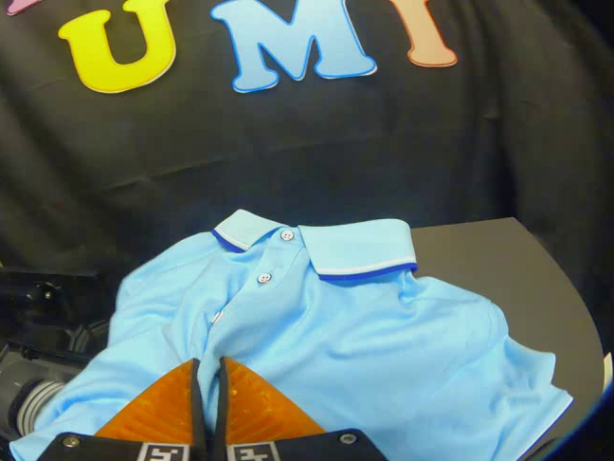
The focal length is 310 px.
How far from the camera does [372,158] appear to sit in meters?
0.80

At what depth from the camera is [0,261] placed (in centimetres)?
60.4

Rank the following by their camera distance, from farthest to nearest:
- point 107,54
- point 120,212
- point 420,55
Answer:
point 120,212 > point 420,55 > point 107,54

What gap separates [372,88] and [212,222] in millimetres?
603

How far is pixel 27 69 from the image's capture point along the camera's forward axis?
0.46 metres

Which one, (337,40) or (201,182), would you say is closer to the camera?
(337,40)

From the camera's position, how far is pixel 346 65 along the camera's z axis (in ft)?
2.19

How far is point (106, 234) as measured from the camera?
76.2 centimetres

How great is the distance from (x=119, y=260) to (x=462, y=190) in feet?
3.54

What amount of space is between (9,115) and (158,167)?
0.48m

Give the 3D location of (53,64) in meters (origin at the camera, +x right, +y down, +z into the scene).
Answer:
(-0.612, -0.522, 0.494)

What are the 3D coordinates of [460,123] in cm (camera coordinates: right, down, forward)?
(45.9, -33.0, 75.7)

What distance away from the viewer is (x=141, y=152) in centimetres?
69.9

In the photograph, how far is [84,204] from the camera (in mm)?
701

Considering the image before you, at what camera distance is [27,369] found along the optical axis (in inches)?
13.04

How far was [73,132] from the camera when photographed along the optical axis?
60.6cm

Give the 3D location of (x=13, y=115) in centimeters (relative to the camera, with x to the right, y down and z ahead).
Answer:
(-74.3, -37.6, 49.1)

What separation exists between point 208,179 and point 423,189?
606 mm

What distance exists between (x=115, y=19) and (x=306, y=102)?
22.34 inches

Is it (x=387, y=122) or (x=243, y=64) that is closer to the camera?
(x=243, y=64)

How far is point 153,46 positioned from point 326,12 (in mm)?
444

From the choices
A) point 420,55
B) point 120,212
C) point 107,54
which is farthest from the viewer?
point 120,212
